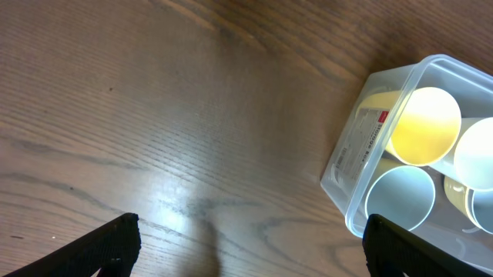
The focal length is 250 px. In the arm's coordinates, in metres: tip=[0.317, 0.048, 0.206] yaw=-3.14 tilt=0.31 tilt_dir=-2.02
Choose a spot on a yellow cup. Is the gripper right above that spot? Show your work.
Yellow cup: at (425, 135)
Going straight down, the gripper lands at: (222, 135)
Gap right in the picture ≈ 0.207 m
Gap up in the picture ≈ 0.011 m
Picture right, in the arm's axes = (cos(yaw), sin(yaw)) = (cos(-3.14), sin(-3.14)) = (-1.000, -0.002)
Picture up, in the arm's axes = (-sin(yaw), cos(yaw)) = (0.002, -1.000)
Move = gap right * picture right + gap up * picture up = 0.207 * (-1.000, -0.002) + 0.011 * (0.002, -1.000) = (-0.207, -0.011) m
Target = tip + move = (0.317, 0.048) + (-0.207, -0.011) = (0.110, 0.037) m
Distance to move = sqrt((-0.207)^2 + (-0.011)^2) = 0.207 m
Lined up (within 0.02 m)? 0.207 >= 0.02, so no
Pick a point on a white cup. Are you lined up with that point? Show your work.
White cup: at (466, 165)
Going straight down, the gripper lands at: (222, 135)
Gap right in the picture ≈ 0.242 m
Gap up in the picture ≈ -0.017 m
Picture right, in the arm's axes = (cos(yaw), sin(yaw)) = (cos(-3.14), sin(-3.14)) = (-1.000, -0.002)
Picture up, in the arm's axes = (-sin(yaw), cos(yaw)) = (0.002, -1.000)
Move = gap right * picture right + gap up * picture up = 0.242 * (-1.000, -0.002) + (-0.017) * (0.002, -1.000) = (-0.242, 0.017) m
Target = tip + move = (0.317, 0.048) + (-0.242, 0.017) = (0.075, 0.065) m
Distance to move = sqrt((-0.242)^2 + 0.017^2) = 0.243 m
Lined up (within 0.02 m)? 0.243 >= 0.02, so no
